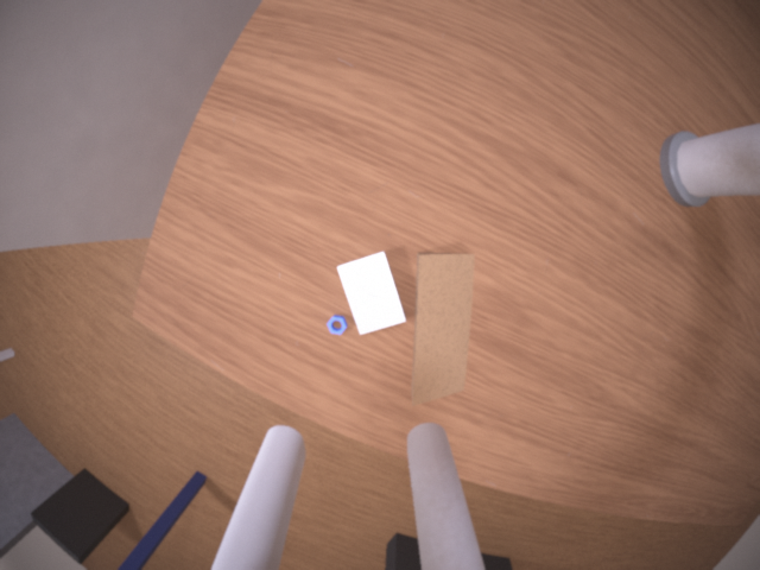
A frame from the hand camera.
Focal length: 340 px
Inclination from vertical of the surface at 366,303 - 89°
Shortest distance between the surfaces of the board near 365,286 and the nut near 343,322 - 0.5in
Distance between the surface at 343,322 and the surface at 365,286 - 1.6in
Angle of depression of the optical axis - 81°
